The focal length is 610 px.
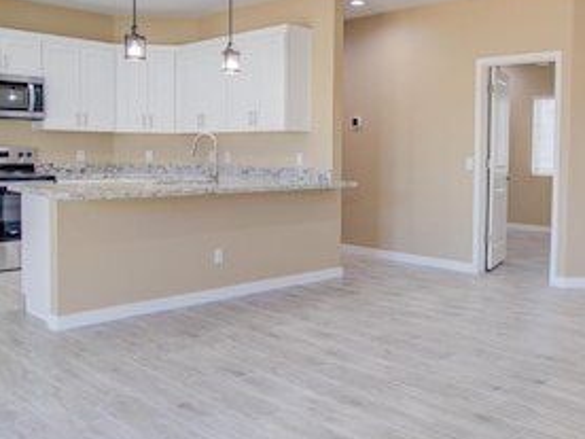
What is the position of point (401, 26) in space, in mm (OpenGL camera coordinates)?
(1219, 2130, -6481)

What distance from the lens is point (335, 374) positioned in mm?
3424

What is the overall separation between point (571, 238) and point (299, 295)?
8.21 ft

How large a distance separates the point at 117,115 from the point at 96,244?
10.4ft

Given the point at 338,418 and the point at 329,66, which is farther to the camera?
the point at 329,66

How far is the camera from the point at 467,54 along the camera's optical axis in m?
5.89

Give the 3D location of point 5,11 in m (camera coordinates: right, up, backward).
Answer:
(-2.95, 2.18, -6.68)

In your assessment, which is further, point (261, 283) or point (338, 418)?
point (261, 283)

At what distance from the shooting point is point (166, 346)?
13.1 feet

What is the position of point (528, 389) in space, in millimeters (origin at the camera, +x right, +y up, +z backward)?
(1257, -896, -3112)

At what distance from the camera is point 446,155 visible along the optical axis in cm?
615

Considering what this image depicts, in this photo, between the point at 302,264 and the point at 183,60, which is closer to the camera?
the point at 302,264

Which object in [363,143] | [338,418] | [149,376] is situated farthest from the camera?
[363,143]

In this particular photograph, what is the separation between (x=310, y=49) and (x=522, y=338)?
3.40 m

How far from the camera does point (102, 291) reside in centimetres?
454

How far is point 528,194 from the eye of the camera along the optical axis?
9.07m

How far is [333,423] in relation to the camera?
284cm

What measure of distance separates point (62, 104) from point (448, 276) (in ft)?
14.8

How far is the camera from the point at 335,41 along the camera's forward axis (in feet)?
18.6

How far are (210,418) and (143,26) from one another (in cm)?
577

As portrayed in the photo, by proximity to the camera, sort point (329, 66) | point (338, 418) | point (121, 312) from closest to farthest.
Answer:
point (338, 418)
point (121, 312)
point (329, 66)

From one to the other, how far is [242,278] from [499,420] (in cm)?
291

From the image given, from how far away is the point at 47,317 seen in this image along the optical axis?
4474mm
